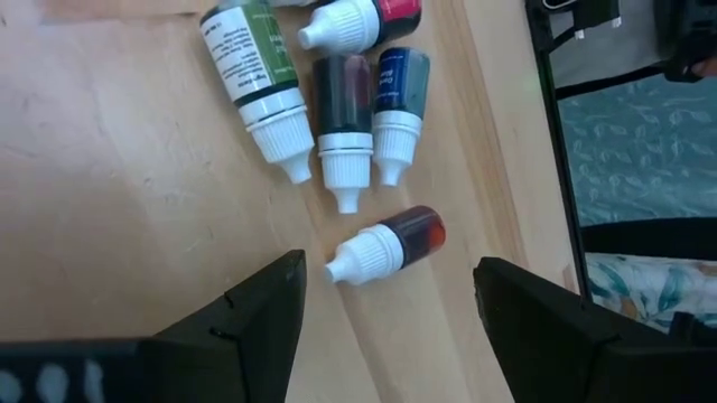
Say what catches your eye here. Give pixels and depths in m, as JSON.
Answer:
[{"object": "small reddish-brown vial", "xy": [392, 243], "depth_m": 0.120}]

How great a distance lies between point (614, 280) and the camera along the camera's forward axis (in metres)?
2.245

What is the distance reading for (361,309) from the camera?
0.427 feet

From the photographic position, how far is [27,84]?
0.074m

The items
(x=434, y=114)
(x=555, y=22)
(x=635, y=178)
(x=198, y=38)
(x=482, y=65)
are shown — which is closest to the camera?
(x=198, y=38)

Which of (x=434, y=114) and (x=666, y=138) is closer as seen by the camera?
(x=434, y=114)

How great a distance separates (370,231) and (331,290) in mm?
24

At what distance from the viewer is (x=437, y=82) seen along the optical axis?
160mm

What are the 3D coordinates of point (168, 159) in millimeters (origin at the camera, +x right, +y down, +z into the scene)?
(-48, -11, 90)

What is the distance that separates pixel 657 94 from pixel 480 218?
192.4cm

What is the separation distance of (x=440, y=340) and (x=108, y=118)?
144mm

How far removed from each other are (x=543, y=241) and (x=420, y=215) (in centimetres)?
13.4

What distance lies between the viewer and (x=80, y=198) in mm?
79

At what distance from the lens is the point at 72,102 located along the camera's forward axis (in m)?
0.078

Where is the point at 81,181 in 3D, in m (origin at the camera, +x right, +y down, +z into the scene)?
(-0.062, -0.005, 0.079)

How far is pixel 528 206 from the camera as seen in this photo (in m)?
0.213

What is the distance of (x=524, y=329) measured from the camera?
0.265 ft

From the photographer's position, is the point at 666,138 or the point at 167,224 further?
the point at 666,138
